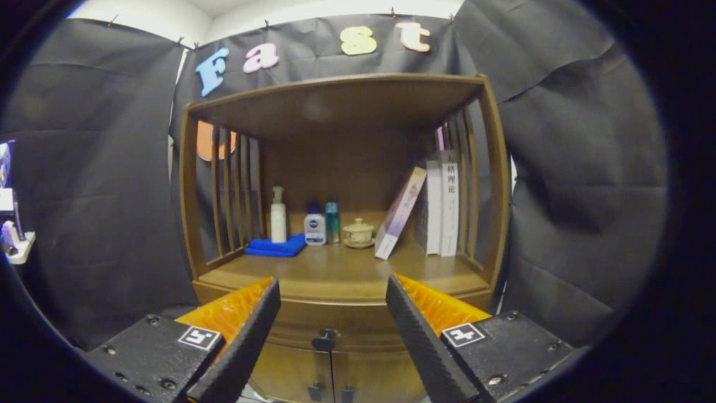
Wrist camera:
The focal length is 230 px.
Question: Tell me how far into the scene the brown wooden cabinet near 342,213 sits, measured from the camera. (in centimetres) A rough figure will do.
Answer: 67 centimetres

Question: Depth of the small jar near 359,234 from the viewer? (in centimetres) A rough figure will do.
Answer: 59 centimetres

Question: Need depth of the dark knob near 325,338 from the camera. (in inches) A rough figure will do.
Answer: 12 inches

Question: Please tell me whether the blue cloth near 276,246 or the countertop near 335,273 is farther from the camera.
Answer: the blue cloth

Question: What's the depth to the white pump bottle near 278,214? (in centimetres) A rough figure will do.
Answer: 64 centimetres

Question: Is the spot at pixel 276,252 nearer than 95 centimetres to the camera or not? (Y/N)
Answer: Y

